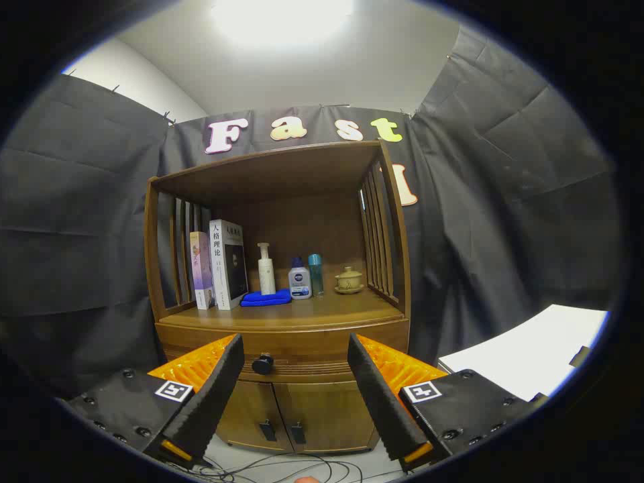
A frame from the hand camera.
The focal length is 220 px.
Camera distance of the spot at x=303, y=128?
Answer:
1.392 meters.
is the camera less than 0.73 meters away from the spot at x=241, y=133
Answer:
No.
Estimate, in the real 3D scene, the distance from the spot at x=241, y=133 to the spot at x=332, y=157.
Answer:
1.233 meters.
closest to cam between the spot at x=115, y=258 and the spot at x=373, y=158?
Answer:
The spot at x=373, y=158.
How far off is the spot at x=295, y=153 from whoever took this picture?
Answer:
0.433 meters.
